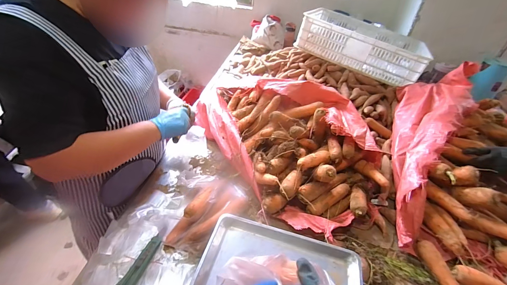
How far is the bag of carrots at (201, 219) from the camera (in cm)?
68.3
